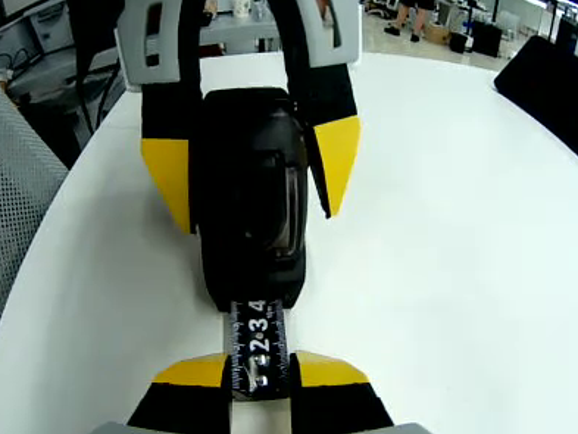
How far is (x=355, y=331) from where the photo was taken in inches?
5.45

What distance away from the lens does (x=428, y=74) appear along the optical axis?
1.332 feet

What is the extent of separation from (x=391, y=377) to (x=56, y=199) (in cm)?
25.5

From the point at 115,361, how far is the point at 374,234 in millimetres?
156

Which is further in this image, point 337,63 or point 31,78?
point 31,78

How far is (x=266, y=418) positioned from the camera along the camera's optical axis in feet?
0.36

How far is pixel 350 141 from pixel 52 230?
0.658ft

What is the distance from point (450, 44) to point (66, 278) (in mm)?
4992

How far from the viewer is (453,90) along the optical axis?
0.37 meters

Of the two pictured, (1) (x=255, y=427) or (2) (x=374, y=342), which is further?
(2) (x=374, y=342)

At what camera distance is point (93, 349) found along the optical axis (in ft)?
0.40

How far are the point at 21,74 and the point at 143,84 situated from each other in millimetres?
1315

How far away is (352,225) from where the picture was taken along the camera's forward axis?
0.612 feet

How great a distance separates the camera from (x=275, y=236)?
0.367 feet

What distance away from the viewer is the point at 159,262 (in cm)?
16.2

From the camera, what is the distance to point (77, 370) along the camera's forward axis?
11.1 centimetres

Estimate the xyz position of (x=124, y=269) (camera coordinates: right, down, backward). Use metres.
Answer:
(-0.091, 0.031, -0.156)

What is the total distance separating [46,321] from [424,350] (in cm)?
19.7

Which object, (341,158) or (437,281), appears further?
(437,281)

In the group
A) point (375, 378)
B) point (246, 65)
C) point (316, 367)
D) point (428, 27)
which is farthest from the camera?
point (428, 27)

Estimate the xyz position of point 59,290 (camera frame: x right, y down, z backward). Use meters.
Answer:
(-0.131, 0.044, -0.141)

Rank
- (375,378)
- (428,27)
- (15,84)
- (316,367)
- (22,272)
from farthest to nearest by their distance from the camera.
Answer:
(428,27) > (15,84) > (22,272) > (375,378) > (316,367)

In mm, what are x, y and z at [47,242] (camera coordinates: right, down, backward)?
(-162, 19, -165)
